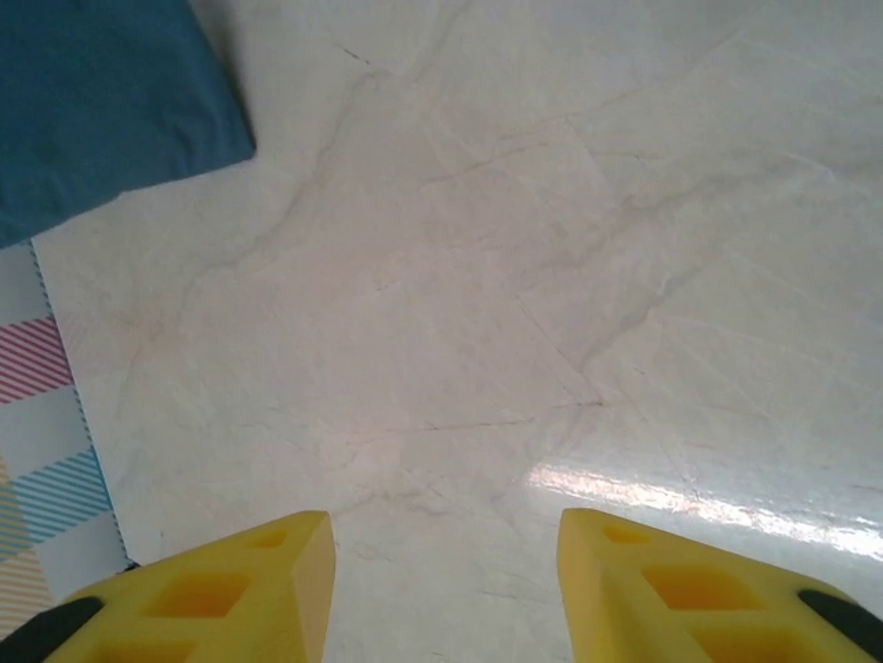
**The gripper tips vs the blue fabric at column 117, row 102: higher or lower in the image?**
In the image, the gripper tips appear lower than the blue fabric at column 117, row 102.

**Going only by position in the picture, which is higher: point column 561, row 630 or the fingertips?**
In the picture, the fingertips appear higher than point column 561, row 630.

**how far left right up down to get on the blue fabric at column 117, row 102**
It needs 7.4 inches left and 2.2 inches up.

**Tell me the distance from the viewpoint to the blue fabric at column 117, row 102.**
I'd estimate 12.4 inches.

